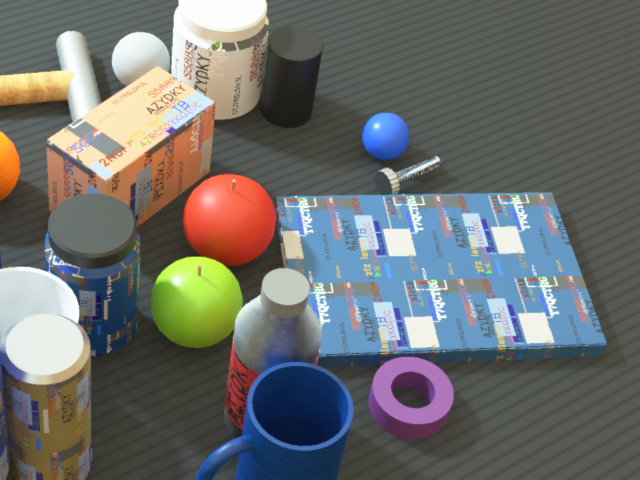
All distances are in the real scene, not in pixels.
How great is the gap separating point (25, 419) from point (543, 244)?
0.455m

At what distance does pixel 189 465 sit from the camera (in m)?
0.867

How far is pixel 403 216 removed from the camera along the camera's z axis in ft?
3.382

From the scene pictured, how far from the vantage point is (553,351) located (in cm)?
96.4

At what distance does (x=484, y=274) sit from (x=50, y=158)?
1.133ft

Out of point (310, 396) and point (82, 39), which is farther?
point (82, 39)

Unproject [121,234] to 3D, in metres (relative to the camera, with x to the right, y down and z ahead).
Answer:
(-0.132, -0.004, 0.850)

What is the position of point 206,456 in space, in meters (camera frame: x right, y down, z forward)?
(-0.078, 0.148, 0.873)

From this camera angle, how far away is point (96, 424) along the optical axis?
0.879m

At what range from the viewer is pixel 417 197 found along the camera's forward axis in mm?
1047

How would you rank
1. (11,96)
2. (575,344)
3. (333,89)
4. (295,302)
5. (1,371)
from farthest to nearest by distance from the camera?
1. (333,89)
2. (11,96)
3. (575,344)
4. (295,302)
5. (1,371)

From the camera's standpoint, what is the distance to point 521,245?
102.6 centimetres

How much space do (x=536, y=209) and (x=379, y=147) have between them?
0.140 meters

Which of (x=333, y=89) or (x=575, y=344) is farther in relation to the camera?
(x=333, y=89)

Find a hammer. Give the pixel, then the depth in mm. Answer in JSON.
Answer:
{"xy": [58, 83], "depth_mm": 1073}

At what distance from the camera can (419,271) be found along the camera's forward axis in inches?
39.09

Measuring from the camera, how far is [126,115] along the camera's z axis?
97.7cm

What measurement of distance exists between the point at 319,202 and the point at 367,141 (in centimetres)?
8.0
